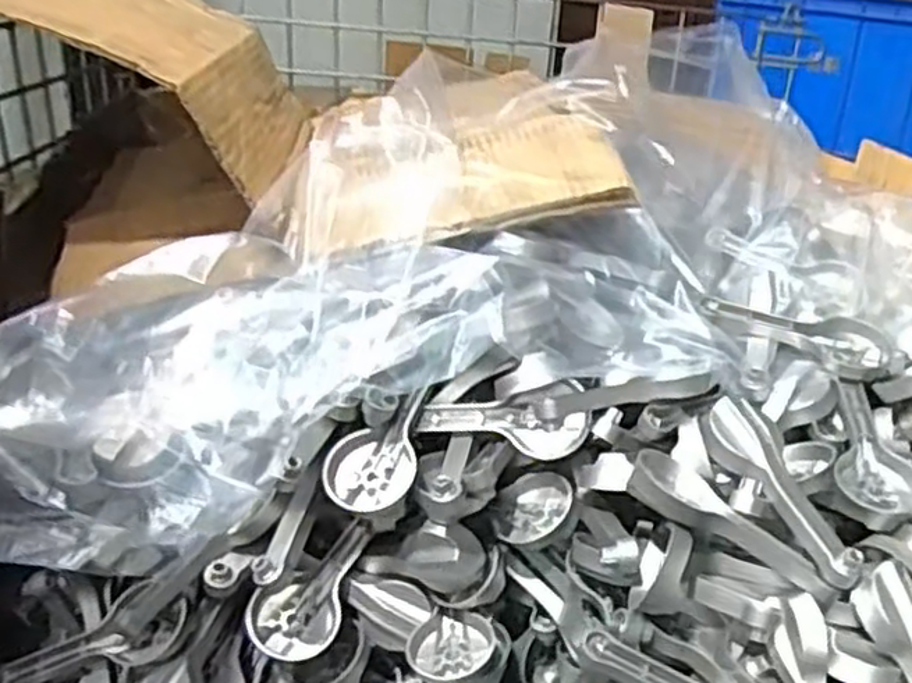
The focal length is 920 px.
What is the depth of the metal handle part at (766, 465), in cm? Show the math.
Endpoints: (710, 406), (861, 573)
True span ~ 14.0 cm
Apparent span = sqrt((861 - 710)**2 + (573 - 406)**2) = 225 px
Distance = focal length * true span / apparent span = 920 * 14.0 / 225 = 57.2 cm
